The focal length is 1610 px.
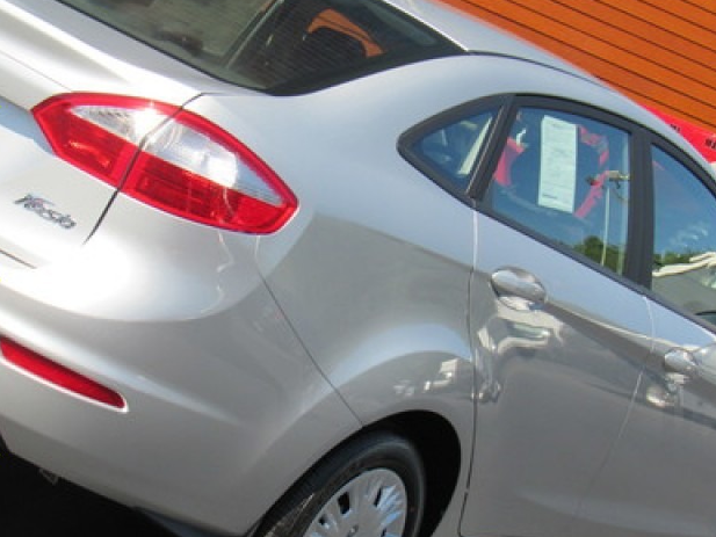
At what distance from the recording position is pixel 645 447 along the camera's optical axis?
5.01 meters

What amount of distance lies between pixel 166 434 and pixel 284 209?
569mm

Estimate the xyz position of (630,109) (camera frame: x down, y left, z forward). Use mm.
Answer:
(-494, -849, 5030)

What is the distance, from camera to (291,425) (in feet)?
12.2

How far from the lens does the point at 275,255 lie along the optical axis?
3611mm

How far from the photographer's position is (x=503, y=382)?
14.1 feet

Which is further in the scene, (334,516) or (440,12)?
(440,12)

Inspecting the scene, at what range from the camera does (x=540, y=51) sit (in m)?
5.05

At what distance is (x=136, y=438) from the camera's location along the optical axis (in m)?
3.55

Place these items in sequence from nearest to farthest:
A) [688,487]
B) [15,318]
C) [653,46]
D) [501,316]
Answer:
[15,318]
[501,316]
[688,487]
[653,46]

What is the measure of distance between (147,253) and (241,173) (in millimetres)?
275

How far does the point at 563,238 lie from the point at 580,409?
1.64 feet

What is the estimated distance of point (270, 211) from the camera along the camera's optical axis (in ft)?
11.8

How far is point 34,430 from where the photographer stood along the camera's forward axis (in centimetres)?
355

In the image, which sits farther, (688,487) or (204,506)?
(688,487)

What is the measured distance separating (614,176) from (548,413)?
814 millimetres

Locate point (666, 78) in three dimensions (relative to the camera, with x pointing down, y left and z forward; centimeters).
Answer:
(-217, -352, 1842)

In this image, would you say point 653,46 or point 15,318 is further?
point 653,46

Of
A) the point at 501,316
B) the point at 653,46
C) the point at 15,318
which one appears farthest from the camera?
the point at 653,46

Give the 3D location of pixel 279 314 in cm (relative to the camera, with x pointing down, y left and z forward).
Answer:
(11, 18, 365)

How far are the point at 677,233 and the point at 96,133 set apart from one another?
7.41 feet

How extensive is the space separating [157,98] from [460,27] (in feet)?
4.51

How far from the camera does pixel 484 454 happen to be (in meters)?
4.36
